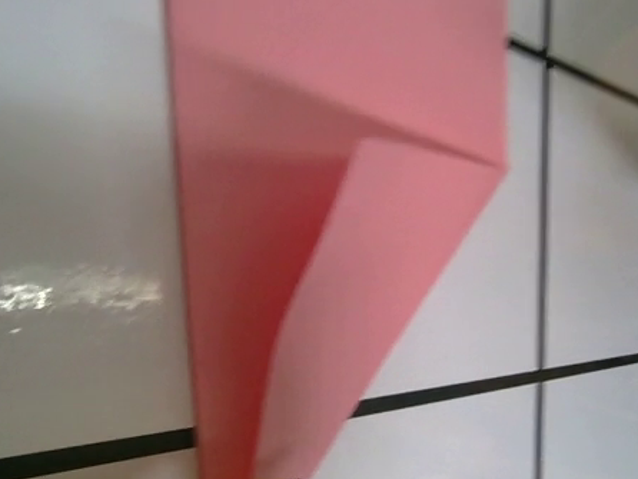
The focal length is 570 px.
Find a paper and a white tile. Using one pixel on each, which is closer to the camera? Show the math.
Paper: at (338, 82), depth: about 12.6 cm
White tile: at (611, 147), depth: about 20.4 cm
Depths: 12.6 < 20.4
Closer: paper
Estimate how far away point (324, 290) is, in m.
0.13
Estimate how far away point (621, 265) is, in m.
0.21
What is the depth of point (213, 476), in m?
0.11
